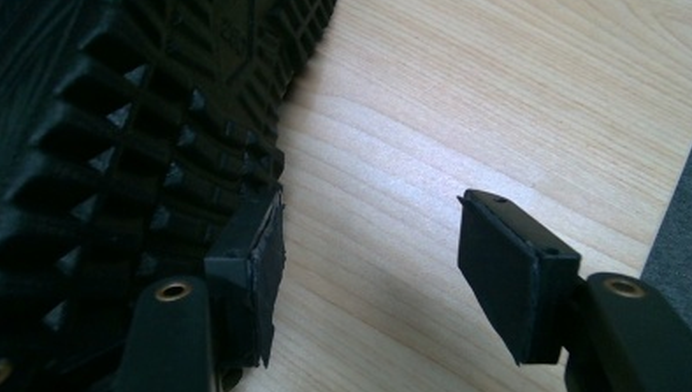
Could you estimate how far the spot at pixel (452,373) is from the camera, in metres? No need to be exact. 0.13
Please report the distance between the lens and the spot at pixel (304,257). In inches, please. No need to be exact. 6
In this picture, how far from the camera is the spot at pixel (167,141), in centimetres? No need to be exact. 9
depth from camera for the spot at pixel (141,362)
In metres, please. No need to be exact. 0.05
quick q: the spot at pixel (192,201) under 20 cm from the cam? yes
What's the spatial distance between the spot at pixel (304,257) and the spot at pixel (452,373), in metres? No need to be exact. 0.06
